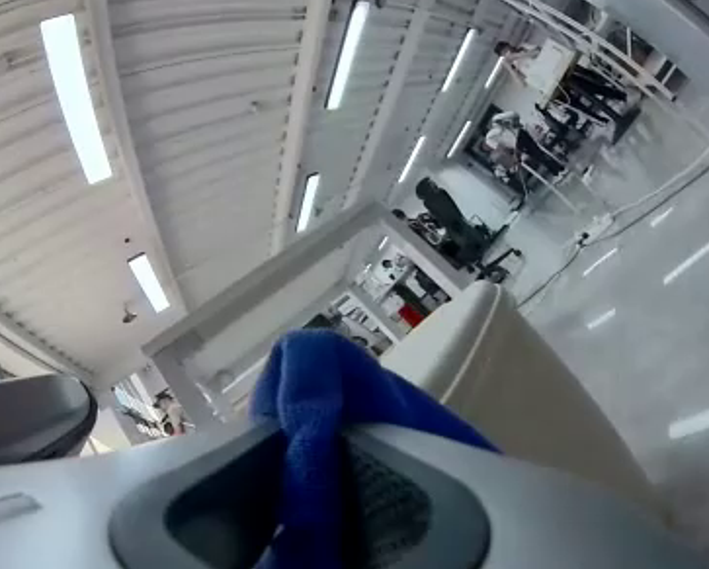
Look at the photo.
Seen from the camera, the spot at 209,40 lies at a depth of 67.8 in.
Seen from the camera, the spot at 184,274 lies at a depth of 148.2 in.
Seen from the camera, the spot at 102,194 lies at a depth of 76.7 in.
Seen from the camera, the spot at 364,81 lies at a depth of 138.4 in.
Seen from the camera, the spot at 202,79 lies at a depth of 76.6 in.
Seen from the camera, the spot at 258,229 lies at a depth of 174.8 in.
